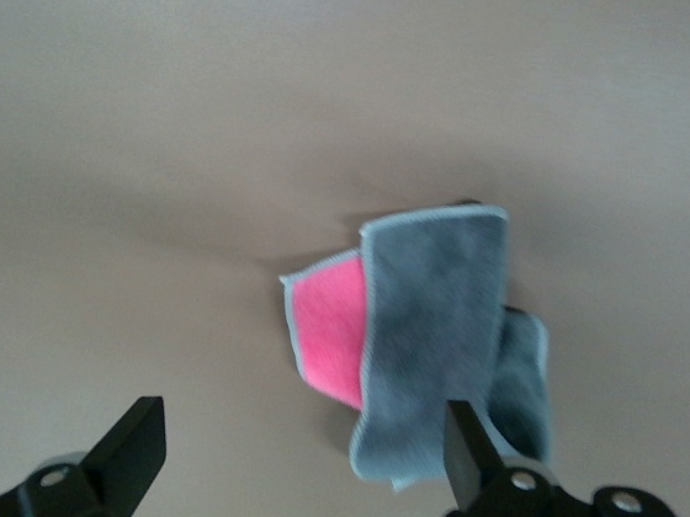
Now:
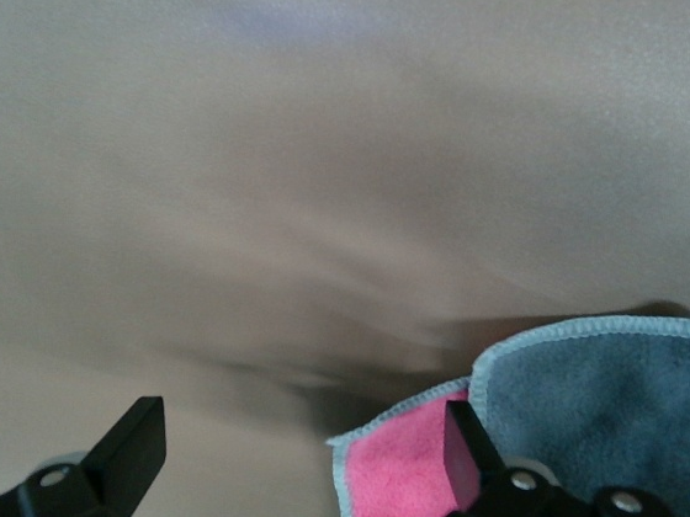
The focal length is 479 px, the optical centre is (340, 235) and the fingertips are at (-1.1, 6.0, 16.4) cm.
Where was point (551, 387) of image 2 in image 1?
[409, 251]
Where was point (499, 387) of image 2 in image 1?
[380, 252]
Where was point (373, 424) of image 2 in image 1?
[306, 270]
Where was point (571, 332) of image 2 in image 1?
[418, 218]
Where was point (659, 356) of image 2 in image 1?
[464, 227]
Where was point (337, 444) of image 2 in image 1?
[285, 282]
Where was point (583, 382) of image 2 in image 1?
[426, 246]
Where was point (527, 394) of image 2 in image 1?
[396, 256]
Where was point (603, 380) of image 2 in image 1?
[437, 245]
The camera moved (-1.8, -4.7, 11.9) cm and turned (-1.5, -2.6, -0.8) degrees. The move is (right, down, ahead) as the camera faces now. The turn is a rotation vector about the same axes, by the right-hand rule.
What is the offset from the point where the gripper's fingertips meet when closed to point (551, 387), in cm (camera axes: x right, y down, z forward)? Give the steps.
Same point in image 1: (409, 251)
Lens distortion: small
Corrected for the turn = (409, 251) rotated by (1.5, 2.6, 0.8) degrees = (431, 240)
Shift in y = 240 - 387 = -147 px
Pixels from centre = 240 - 235 = 5 px
Depth = (focal length · move down - pixels from centre · move ahead) / shift = (479 · (-4.7) - 5 · 11.9) / (-147) = (-2251.3 - 59.5) / (-147) = -2310.8 / (-147) = 15.7 cm
Right of the camera = (x - centre x) · depth / focal length = (551 - 340) · 15.7 / 479 = 6.9 cm
Down from the camera = (y - centre y) · depth / focal length = (387 - 235) · 15.7 / 479 = 5.0 cm
Offset = (right, down, depth) - fingertips = (6.9, 5.0, 15.7) - (-1.1, 6.0, 16.4) = (8.0, -1.0, -0.7) cm
Would the fingertips close on that exact spot? no
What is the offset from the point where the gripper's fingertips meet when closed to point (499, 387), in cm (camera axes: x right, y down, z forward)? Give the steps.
Same point in image 1: (380, 252)
Lens distortion: small
Corrected for the turn = (380, 252) rotated by (1.5, 2.6, 0.8) degrees = (402, 240)
Shift in y = 240 - 387 = -147 px
Pixels from centre = 240 - 235 = 5 px
Depth = (focal length · move down - pixels from centre · move ahead) / shift = (479 · (-4.7) - 5 · 11.9) / (-147) = (-2251.3 - 59.5) / (-147) = -2310.8 / (-147) = 15.7 cm
Right of the camera = (x - centre x) · depth / focal length = (499 - 340) · 15.7 / 479 = 5.2 cm
Down from the camera = (y - centre y) · depth / focal length = (387 - 235) · 15.7 / 479 = 5.0 cm
Offset = (right, down, depth) - fingertips = (5.2, 5.0, 15.7) - (-1.1, 6.0, 16.4) = (6.3, -1.0, -0.7) cm
Would the fingertips close on that exact spot? no
